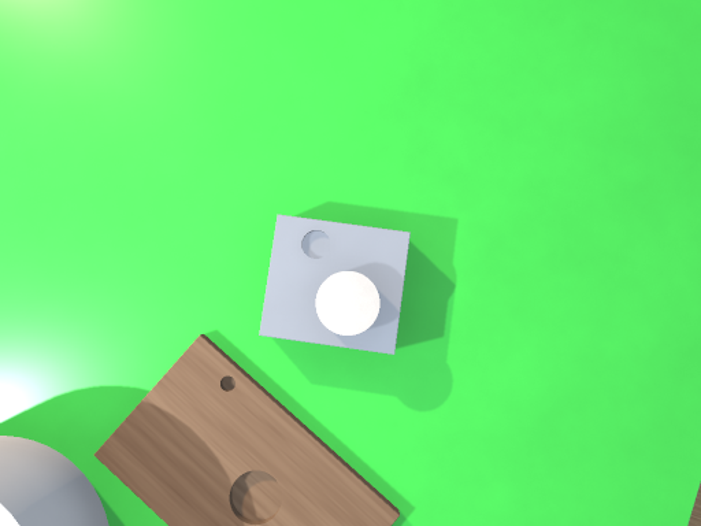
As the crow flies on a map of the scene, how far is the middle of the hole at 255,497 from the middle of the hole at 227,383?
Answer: 78 mm
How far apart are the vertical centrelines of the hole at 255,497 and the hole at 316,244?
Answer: 175 mm
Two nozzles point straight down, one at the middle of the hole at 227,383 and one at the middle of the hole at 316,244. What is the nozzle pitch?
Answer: 113 mm
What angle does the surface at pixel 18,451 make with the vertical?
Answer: 9°
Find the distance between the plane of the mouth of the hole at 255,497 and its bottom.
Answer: 6 mm
